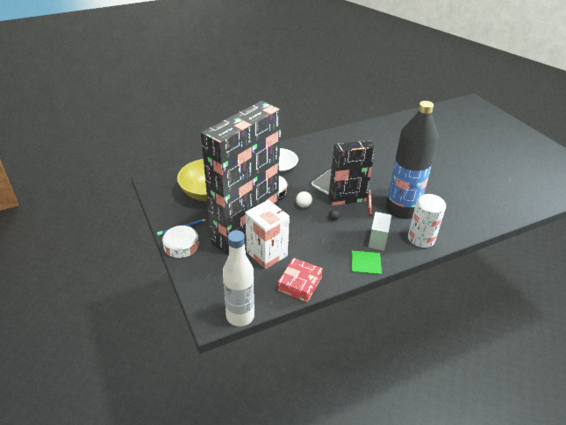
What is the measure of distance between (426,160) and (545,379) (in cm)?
114.8

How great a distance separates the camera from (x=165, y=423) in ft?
5.418

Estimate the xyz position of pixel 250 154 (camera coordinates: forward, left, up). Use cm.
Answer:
(106.8, 7.1, 12.8)

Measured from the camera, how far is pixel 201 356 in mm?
1849

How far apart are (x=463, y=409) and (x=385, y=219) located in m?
0.925

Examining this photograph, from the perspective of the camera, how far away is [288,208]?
4.328 ft

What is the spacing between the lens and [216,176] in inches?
41.03

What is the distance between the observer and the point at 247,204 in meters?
1.145

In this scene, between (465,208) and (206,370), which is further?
(206,370)

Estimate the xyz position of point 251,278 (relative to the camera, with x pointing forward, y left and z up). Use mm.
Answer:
(954, 62, -129)

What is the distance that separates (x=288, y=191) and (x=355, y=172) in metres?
0.205

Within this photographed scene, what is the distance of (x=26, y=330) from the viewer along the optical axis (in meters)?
1.913

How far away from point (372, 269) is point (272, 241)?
24.6 centimetres

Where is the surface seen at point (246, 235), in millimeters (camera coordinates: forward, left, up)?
(1153, 87, -55)

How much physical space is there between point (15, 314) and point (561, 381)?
6.932 ft

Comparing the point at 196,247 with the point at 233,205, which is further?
the point at 196,247

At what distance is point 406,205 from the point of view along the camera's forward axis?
4.163 ft

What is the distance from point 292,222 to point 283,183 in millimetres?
126

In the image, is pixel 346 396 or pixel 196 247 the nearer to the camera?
pixel 196 247

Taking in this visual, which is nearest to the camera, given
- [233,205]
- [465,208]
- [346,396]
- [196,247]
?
[233,205]

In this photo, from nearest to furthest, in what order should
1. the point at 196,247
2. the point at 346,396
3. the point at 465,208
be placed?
1. the point at 196,247
2. the point at 465,208
3. the point at 346,396

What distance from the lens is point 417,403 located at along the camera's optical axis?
1739mm

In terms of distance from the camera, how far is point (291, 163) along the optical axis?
1465 mm
